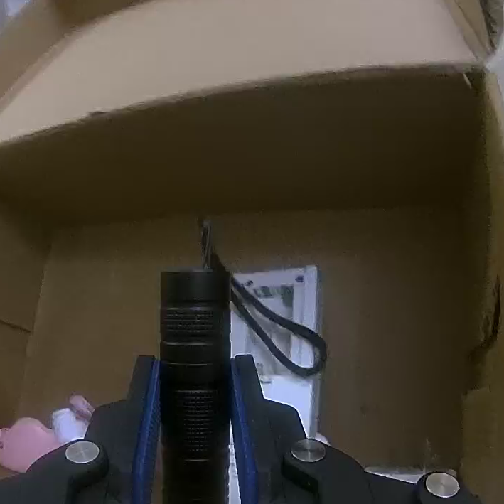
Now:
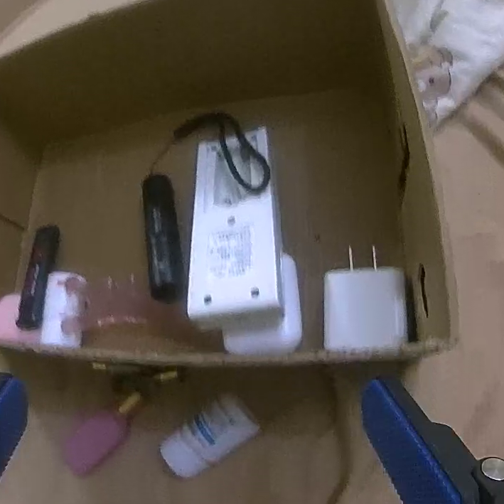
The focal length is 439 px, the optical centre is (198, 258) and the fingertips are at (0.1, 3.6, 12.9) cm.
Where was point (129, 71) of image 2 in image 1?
[149, 170]
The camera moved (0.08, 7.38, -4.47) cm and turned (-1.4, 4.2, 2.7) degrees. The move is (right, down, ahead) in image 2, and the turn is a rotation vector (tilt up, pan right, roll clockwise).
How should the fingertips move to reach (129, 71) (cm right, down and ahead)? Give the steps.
Match in image 1: (149, 170)
Lens distortion: too large to triangulate
Depth: about 26.3 cm
Right of the camera: about -4.5 cm
Down from the camera: about -12.1 cm
Offset = (right, down, depth) - fingertips = (-4.5, -12.1, 26.3) - (0.1, 3.6, 12.9) = (-4.6, -15.7, 13.4) cm
Would the fingertips close on that exact spot? no
